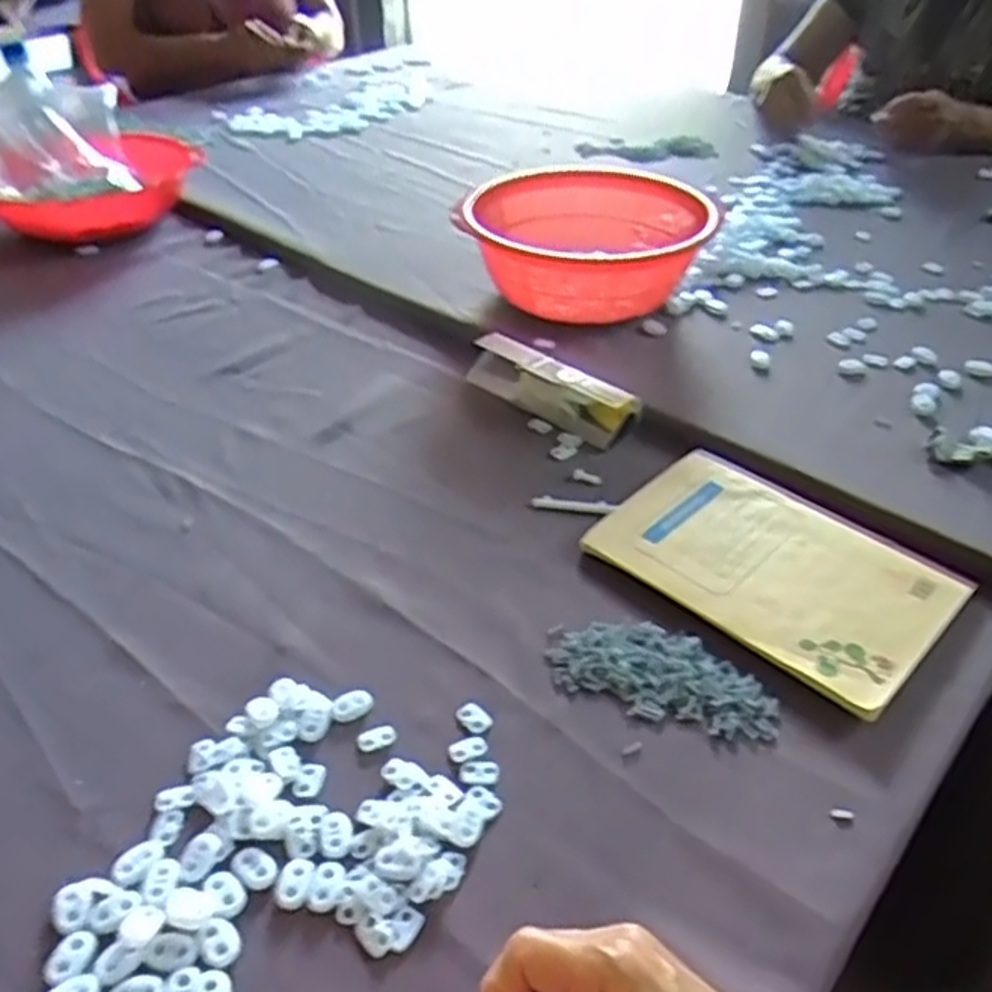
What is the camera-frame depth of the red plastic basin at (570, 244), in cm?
80.0
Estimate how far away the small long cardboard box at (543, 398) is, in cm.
70.3
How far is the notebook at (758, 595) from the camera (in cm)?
55.4
